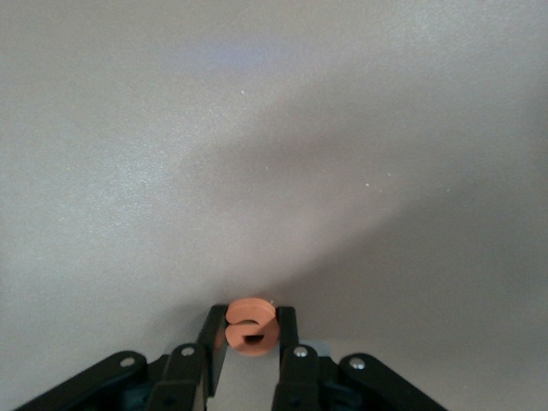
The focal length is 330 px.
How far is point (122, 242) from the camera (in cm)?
15.3
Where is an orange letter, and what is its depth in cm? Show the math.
Position in the image: (250, 324)
Opposite edges: (252, 298), (252, 356)
Apparent size = 356 − 298 = 58 px
Actual size ≈ 2.5 cm
Depth = focal length × actual size / apparent size = 330 × 2.5 / 58 = 14.2 cm
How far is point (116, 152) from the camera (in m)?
0.147
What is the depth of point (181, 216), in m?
0.150
